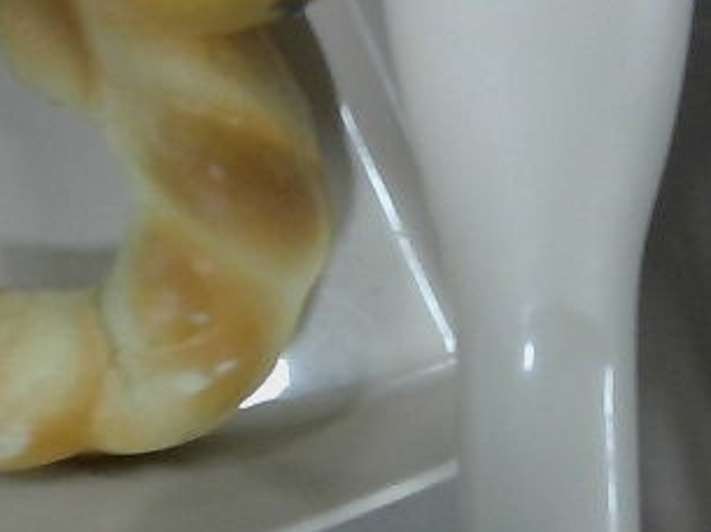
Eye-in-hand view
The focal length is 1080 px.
Depth of pixel (686, 479) from the viewer? Roughly is fine. Say it as you would aloud.

twenty-one centimetres

Depth of pixel (607, 484) from the viewer? Roughly is fine. Say it as you would aloud.

thirteen centimetres

Depth of pixel (705, 187) from the viewer? Roughly is fine. Say it as you would aloud.

twenty centimetres

Depth of pixel (269, 61) from the viewer? Roughly is fine. Say it as you would aloud.

eighteen centimetres

Depth of pixel (388, 479) from the viewer? Roughly is fine. Say it as you would aloud.

twenty centimetres

Depth of pixel (411, 407) from the viewer? Roughly is fine. Say it as you would aloud.

twenty-one centimetres

Compute the depth of pixel (206, 316) in camera coordinates. Roughly is fine. Say it as you would aloud.

nineteen centimetres

